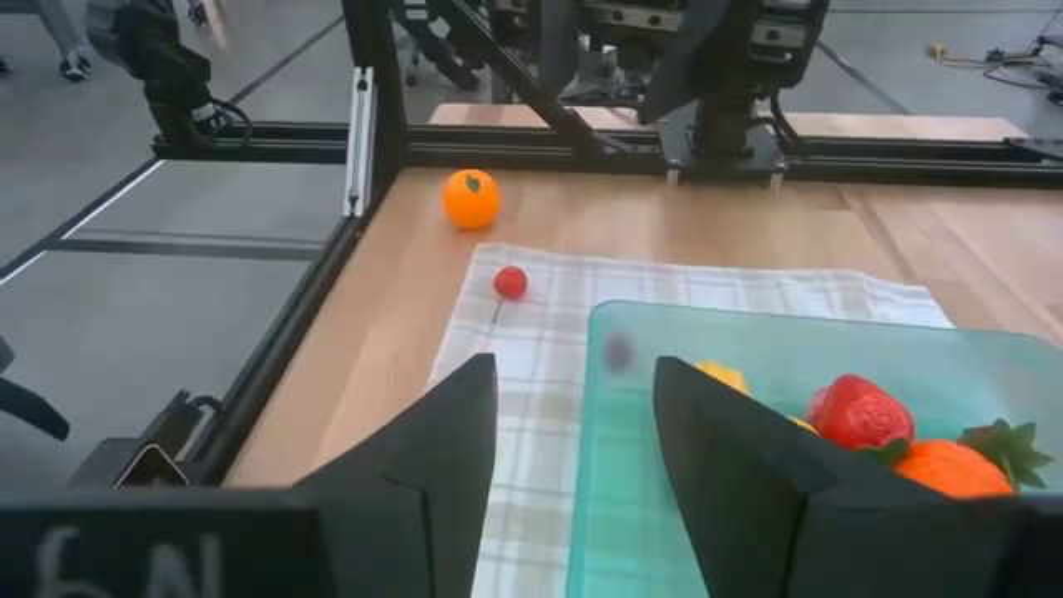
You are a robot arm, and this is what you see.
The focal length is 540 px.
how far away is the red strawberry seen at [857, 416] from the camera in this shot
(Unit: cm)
Close to 27.8 centimeters.
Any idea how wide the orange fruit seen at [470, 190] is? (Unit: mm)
That'd be about 49 millimeters.
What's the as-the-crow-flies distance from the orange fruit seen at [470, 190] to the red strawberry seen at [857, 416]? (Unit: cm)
It comes to 33.6 centimeters.
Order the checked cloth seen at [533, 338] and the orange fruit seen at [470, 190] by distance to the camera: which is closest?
Looks like the checked cloth.
